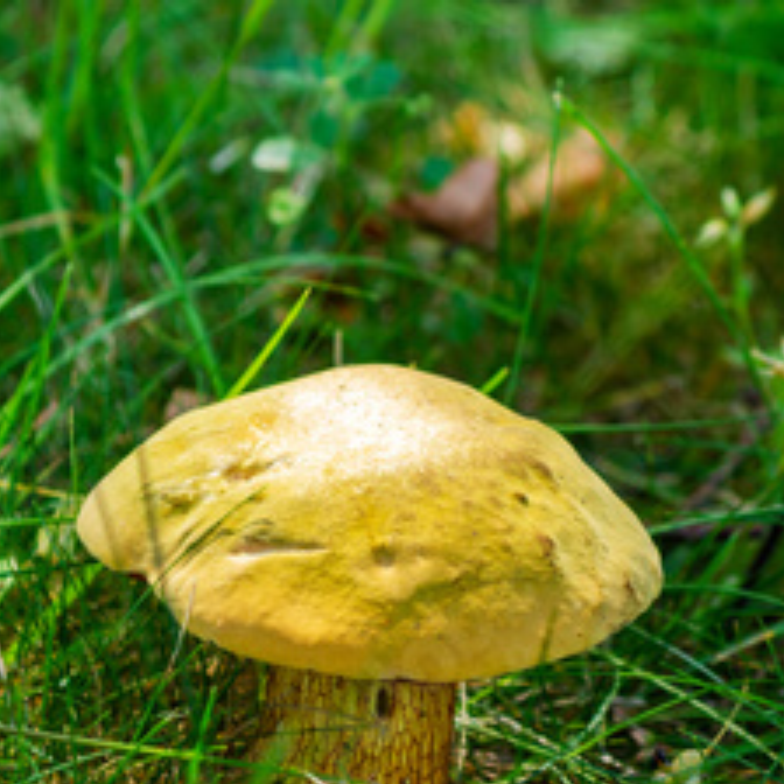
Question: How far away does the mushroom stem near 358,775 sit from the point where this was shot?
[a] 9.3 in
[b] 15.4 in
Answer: [b] 15.4 in

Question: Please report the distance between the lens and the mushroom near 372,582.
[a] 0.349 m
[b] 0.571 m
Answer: [a] 0.349 m

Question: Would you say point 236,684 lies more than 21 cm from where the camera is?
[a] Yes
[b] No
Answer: [a] Yes

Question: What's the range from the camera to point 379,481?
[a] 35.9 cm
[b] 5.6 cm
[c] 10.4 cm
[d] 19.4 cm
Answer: [a] 35.9 cm

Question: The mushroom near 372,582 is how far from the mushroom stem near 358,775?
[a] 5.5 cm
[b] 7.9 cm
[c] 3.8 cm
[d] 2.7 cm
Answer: [a] 5.5 cm

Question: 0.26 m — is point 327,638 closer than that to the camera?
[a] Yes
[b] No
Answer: [b] No

